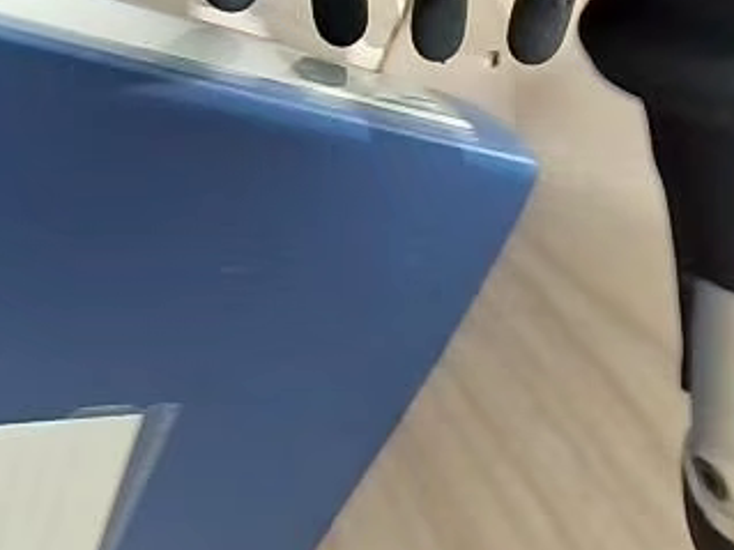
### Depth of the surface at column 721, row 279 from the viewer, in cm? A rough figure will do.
7 centimetres.

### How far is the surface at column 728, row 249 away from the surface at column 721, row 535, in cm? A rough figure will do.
4 centimetres.

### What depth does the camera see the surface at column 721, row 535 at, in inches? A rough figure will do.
3 inches.

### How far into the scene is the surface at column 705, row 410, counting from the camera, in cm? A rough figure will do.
8 centimetres.

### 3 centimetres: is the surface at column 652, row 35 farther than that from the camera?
Yes.

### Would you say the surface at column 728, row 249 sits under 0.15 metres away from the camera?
Yes.

